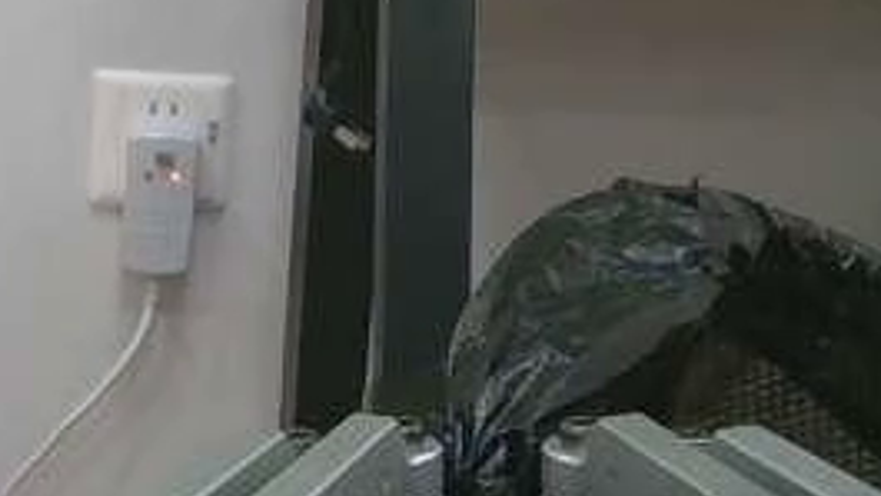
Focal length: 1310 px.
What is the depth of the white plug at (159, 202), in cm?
81.1
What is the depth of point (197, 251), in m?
0.844
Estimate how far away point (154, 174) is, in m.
0.797
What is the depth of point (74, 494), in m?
0.842
